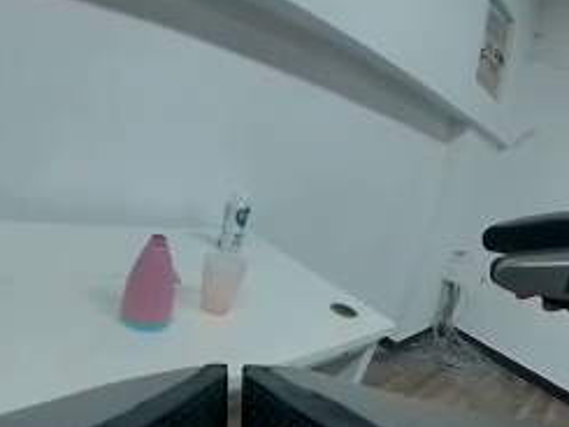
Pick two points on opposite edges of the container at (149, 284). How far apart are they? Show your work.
Actual size ≈ 15.1 cm
Edge pixels: (140, 328), (166, 237)
Apparent size = sqrt((166 - 140)^2 + (328 - 237)^2) = 95 px
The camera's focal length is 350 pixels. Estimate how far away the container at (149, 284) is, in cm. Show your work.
Depth = focal length * actual size / apparent size = 350 * 15.1 / 95 = 55.6 cm
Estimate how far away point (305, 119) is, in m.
1.266
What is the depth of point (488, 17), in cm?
164.3
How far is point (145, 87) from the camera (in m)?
0.931
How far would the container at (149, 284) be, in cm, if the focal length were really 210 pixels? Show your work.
Depth = focal length * actual size / apparent size = 210 * 15.1 / 95 = 33.4 cm
